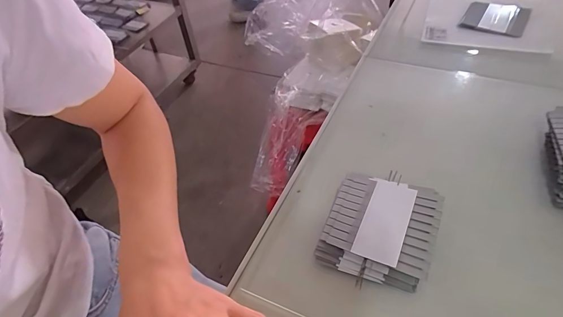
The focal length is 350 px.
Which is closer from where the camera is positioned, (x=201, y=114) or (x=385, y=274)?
(x=385, y=274)

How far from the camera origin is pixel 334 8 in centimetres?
81.3

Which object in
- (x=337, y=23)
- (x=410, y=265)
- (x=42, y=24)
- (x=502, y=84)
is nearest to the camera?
(x=42, y=24)

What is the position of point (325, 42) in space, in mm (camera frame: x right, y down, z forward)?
(104, -276, 838)

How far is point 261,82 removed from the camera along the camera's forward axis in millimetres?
1866

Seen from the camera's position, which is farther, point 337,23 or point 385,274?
point 337,23

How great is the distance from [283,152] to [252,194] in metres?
0.544

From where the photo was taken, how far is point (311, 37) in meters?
0.838

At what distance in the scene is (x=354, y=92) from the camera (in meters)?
0.423

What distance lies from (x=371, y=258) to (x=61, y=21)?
0.270 metres

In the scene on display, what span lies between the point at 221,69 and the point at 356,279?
1885mm

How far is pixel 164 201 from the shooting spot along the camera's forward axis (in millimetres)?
324

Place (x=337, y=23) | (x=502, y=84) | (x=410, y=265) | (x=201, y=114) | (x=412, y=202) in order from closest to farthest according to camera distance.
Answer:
(x=410, y=265) < (x=412, y=202) < (x=502, y=84) < (x=337, y=23) < (x=201, y=114)

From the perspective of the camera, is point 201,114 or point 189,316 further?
point 201,114

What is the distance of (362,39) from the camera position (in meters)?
0.862

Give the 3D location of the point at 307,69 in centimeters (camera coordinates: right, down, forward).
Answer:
(6.5, -22.3, 88.4)

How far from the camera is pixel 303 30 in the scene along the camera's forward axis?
872mm

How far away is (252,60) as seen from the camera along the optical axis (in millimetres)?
1921

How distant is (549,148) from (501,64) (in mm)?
136

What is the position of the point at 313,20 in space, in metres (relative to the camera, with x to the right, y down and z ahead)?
(0.082, -0.354, 0.900)

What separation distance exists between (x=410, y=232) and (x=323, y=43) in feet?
2.139

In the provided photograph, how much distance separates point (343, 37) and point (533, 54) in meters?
0.422

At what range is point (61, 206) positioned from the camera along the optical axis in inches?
14.47
